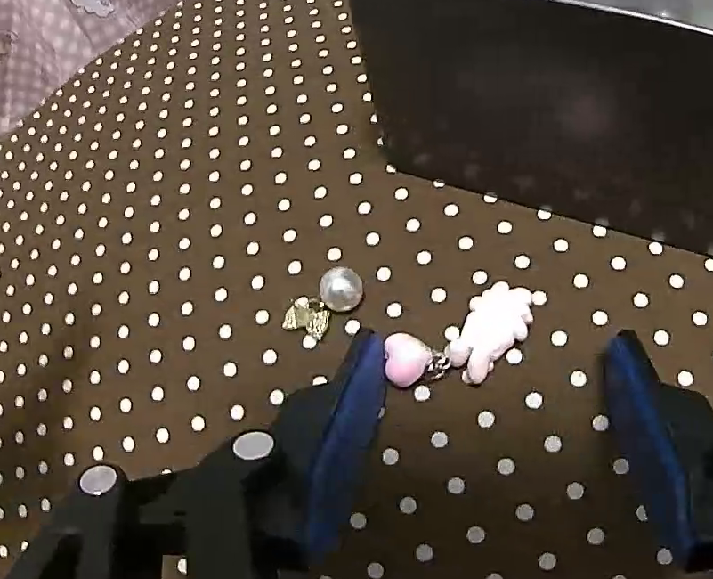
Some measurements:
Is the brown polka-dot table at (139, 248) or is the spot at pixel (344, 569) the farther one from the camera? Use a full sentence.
Of the brown polka-dot table at (139, 248) and the spot at pixel (344, 569), the one farther from the camera is the brown polka-dot table at (139, 248).

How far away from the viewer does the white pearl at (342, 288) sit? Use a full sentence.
The white pearl at (342, 288) is at a depth of 14.3 centimetres.

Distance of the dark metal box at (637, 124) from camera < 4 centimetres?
No.

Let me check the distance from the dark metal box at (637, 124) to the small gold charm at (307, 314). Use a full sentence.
The distance from the dark metal box at (637, 124) to the small gold charm at (307, 314) is 9.5 centimetres.

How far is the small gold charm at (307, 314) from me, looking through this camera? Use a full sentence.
Relative to the camera, the small gold charm at (307, 314) sits at a depth of 14.7 centimetres.

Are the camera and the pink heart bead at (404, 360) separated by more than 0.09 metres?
Yes.

